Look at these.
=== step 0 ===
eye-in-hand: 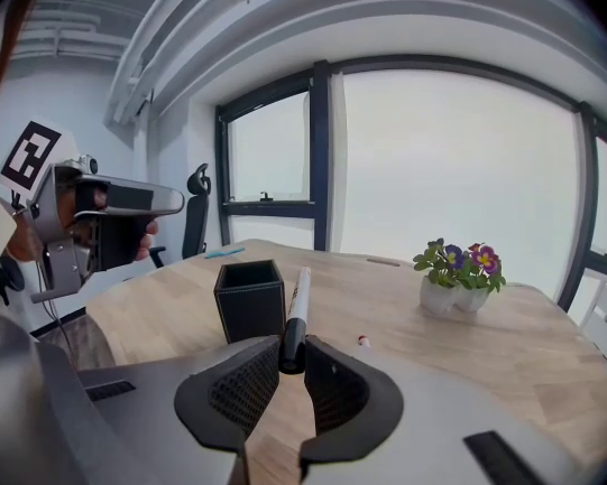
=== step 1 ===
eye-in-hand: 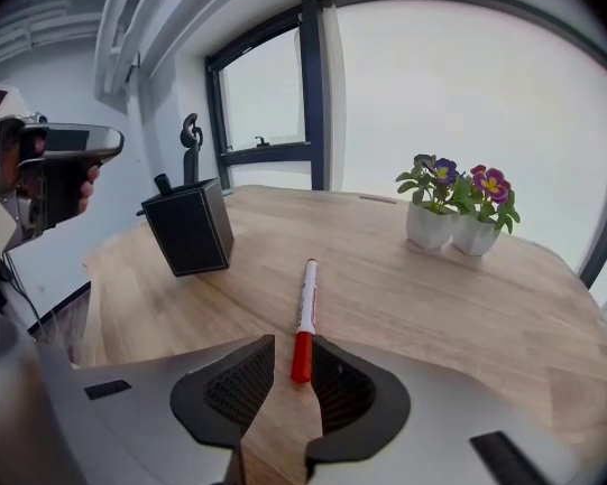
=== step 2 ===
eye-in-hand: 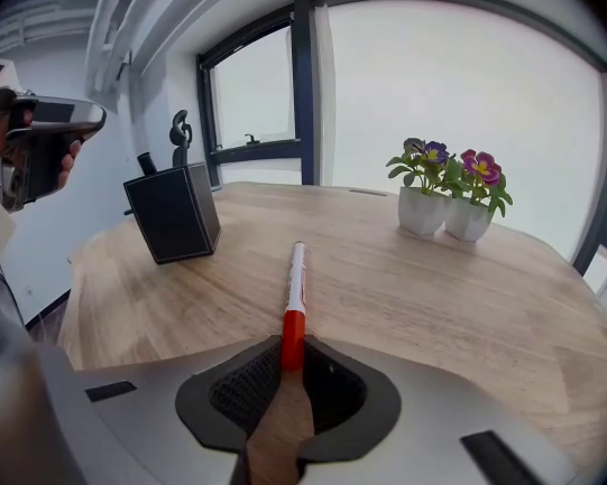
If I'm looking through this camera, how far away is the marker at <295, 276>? ~15.3cm
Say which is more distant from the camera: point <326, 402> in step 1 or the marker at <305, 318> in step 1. the marker at <305, 318> in step 1
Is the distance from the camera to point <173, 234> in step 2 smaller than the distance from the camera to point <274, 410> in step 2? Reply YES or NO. NO
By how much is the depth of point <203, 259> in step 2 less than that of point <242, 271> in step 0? 6.1cm
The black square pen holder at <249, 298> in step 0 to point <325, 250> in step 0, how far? ~81.3cm
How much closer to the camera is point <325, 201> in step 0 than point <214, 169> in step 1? 32.3cm
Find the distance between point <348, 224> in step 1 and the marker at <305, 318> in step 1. ~24.8cm
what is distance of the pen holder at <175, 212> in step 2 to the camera ~16.8cm
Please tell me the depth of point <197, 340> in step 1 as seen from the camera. ~12.8cm
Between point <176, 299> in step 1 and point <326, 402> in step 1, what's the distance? ~20.2cm
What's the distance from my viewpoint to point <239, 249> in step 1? ~27.3cm
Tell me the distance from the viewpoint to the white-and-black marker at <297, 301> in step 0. ~13.2cm
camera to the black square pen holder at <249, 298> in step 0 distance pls ~19.2cm
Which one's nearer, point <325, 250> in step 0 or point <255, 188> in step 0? point <325, 250> in step 0
